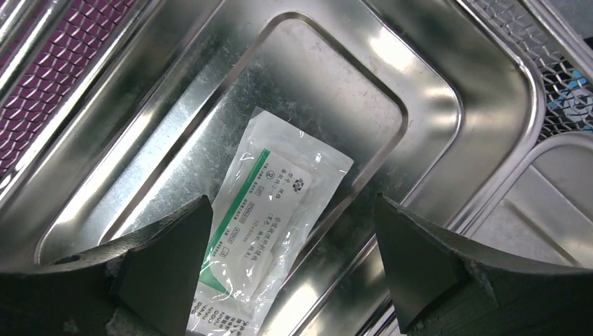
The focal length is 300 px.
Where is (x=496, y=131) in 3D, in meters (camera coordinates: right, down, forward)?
(0.096, -0.018, 0.142)

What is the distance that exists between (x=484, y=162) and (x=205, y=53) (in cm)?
14.6

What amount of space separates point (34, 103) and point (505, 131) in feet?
0.63

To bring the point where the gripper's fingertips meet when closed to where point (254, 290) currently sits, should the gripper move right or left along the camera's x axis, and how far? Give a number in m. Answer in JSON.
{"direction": "left", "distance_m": 0.021}

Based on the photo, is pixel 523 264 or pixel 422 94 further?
pixel 422 94

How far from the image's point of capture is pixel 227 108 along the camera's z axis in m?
0.16

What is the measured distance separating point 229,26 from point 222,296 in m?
0.14

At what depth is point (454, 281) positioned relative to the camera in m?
0.07

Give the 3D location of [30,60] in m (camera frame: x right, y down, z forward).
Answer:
(-0.084, -0.035, 0.095)

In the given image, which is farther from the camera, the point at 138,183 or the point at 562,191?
the point at 562,191

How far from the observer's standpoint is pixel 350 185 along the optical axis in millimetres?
172

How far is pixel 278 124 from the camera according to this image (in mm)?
162

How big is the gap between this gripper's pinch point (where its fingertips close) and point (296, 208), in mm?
17

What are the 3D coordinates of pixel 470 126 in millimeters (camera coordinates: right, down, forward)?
(96, -23, 165)

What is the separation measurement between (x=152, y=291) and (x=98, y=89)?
0.09 metres

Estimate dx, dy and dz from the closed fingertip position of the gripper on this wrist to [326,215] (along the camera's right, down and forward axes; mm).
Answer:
(19, 10, 24)

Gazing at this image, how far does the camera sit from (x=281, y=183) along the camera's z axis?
0.537 feet

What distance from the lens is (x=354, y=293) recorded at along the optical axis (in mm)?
174

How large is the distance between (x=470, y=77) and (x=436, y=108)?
0.082 feet

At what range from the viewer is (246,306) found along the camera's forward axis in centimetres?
16.9

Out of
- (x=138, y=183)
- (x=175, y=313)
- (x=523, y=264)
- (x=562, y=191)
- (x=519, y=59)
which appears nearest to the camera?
(x=523, y=264)

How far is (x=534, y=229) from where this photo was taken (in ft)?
0.64

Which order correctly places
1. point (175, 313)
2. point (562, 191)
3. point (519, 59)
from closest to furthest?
point (175, 313), point (519, 59), point (562, 191)

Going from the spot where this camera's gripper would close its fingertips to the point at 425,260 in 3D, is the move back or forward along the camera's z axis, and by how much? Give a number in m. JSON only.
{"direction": "back", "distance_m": 0.059}

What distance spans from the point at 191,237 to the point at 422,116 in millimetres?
138

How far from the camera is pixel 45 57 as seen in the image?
9.9 cm
